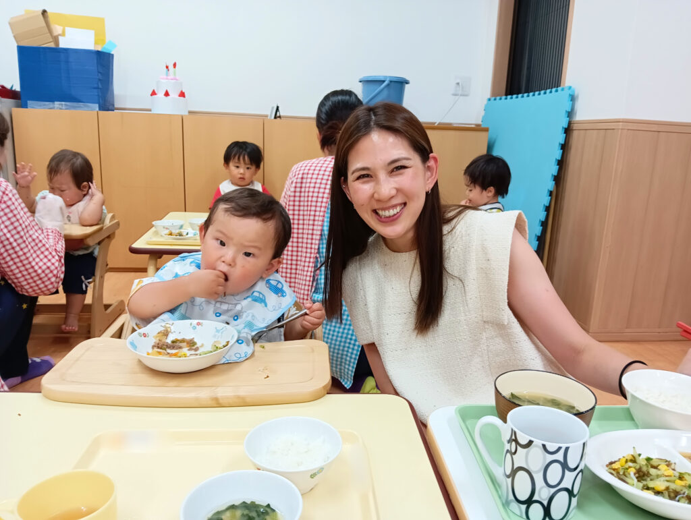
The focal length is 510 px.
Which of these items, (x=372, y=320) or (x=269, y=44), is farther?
(x=269, y=44)

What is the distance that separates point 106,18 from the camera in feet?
15.0

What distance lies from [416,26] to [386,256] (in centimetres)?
430

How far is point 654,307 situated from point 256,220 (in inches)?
120

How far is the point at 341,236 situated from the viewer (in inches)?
51.7

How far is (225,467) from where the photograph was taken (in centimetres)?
77

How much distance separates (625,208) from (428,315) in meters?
2.53

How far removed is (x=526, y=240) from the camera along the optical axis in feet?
4.02

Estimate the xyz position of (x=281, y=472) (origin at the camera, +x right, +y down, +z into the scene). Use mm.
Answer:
(-84, 279, 664)

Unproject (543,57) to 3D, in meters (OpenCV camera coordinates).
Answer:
(1.67, -1.71, 4.28)

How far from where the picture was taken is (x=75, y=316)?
3102 mm

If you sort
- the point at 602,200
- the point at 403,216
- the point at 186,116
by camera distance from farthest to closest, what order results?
the point at 186,116
the point at 602,200
the point at 403,216

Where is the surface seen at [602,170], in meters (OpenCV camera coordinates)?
(1.62, -0.56, 3.20)

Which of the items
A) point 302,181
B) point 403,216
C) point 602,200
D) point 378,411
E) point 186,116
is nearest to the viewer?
point 378,411

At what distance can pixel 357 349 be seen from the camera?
6.17 ft

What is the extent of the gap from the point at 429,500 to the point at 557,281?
11.0 feet

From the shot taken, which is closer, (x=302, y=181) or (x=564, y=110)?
(x=302, y=181)

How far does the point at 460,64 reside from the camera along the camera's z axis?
16.5 feet

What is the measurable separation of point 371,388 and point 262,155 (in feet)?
10.2

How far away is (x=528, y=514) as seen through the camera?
2.03ft

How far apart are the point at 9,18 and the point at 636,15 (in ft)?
16.5

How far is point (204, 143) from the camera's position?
14.4 feet

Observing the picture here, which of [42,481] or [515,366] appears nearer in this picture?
[42,481]
